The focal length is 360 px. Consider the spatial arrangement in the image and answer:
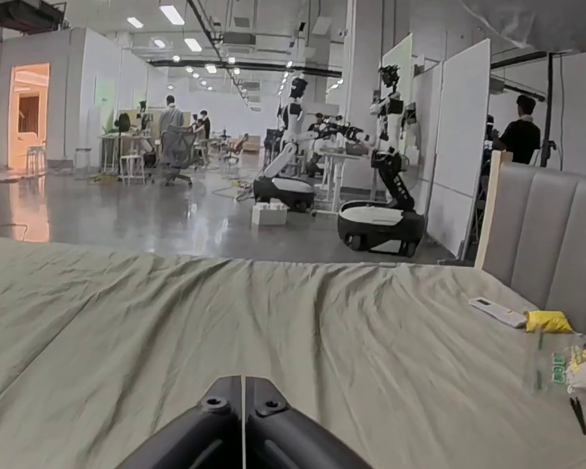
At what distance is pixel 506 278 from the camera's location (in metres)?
0.94

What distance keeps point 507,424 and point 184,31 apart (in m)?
8.37

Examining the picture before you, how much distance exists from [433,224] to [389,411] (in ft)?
10.17

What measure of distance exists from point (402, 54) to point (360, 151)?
4.127ft

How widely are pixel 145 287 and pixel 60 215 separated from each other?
3.30 meters

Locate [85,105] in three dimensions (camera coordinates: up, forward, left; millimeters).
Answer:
(2586, 5877, 4042)

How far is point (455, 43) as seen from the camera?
6954mm

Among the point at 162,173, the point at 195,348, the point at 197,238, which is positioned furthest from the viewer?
the point at 162,173

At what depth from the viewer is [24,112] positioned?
5755 mm

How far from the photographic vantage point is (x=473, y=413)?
439 millimetres

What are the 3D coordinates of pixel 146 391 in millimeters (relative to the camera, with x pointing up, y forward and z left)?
(-213, 417, 191)

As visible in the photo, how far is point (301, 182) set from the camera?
4125 millimetres

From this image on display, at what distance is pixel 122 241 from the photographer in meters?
2.67

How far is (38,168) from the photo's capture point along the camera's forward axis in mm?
5292

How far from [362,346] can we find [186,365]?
0.30 meters

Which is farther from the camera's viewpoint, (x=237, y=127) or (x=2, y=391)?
(x=237, y=127)

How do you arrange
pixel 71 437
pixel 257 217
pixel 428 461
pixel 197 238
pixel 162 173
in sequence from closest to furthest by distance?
pixel 71 437 → pixel 428 461 → pixel 197 238 → pixel 257 217 → pixel 162 173

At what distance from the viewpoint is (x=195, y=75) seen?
6652 mm

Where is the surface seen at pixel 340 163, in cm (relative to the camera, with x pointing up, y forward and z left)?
(89.9, 444.2, -61.0)

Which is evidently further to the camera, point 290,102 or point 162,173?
point 162,173

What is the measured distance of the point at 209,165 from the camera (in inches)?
254.82

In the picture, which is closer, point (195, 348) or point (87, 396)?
point (87, 396)

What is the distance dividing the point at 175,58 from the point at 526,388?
798.4 centimetres
